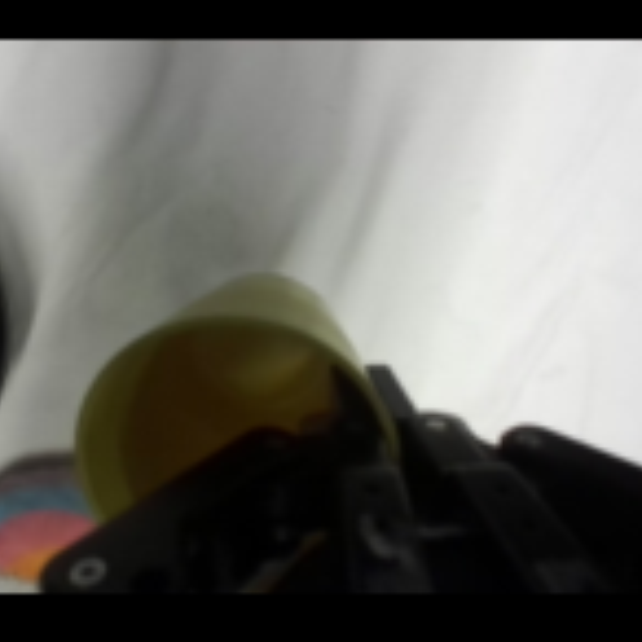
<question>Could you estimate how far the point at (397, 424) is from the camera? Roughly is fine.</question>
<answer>around 12cm</answer>
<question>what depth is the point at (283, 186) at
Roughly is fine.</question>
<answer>around 31cm</answer>
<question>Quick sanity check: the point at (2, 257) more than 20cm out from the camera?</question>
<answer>yes</answer>
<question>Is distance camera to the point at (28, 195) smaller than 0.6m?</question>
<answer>yes</answer>
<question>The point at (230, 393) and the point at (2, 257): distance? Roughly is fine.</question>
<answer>around 15cm</answer>
